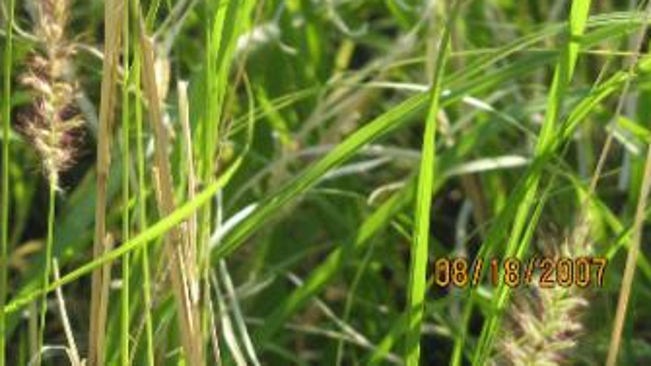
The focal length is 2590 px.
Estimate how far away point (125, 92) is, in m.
0.637
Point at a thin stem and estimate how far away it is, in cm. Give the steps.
Location: (47, 265)
Opposite edges: (37, 361), (55, 178)
Size in the image = sqrt((55 - 37)**2 + (361 - 178)**2) = 184 px
Physical size ~ 4.6 cm
Distance from the camera = focal length * physical size / size in the image = 2590 * 4.6 / 184 = 64.7 cm
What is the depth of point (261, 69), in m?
0.907
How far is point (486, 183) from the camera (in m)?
0.876
